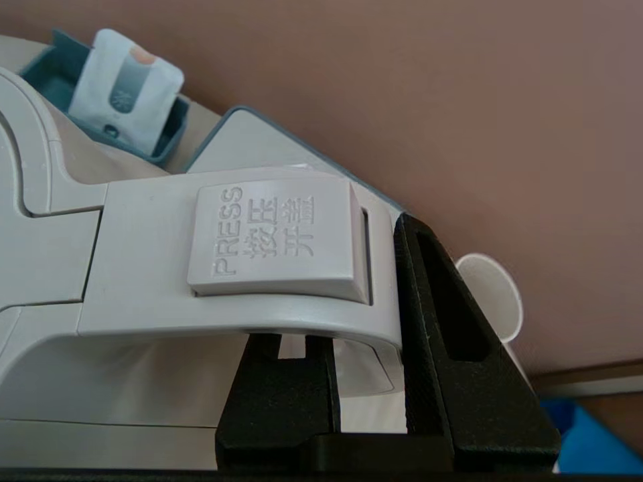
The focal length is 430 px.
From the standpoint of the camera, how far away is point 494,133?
1.257ft

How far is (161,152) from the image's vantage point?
364mm

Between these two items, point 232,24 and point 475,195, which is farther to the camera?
point 475,195

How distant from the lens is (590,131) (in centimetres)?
35.7

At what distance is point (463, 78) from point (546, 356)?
0.54 meters

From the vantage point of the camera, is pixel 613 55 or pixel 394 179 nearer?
pixel 613 55

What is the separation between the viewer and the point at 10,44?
0.36m

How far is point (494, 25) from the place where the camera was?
1.016 ft

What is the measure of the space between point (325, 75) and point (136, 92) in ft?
0.51

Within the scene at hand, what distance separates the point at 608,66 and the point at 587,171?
0.347ft

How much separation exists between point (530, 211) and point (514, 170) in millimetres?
63

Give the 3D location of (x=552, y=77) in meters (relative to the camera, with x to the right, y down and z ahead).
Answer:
(0.178, -0.126, 0.330)

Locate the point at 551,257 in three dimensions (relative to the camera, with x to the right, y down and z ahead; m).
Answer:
(0.268, 0.019, 0.497)

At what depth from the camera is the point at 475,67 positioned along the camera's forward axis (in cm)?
33.9

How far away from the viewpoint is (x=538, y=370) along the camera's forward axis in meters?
0.74

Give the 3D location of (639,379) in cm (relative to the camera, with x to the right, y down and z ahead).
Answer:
(47.2, 20.6, 62.7)

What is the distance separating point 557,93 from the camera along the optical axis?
0.34m

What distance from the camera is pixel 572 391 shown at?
2.328ft

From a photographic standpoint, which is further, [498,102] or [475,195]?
[475,195]

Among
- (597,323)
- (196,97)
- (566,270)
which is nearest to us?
(196,97)

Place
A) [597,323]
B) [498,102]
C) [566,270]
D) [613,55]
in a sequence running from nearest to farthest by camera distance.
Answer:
1. [613,55]
2. [498,102]
3. [566,270]
4. [597,323]

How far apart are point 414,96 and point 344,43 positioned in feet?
0.25

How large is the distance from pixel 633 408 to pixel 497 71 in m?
0.62
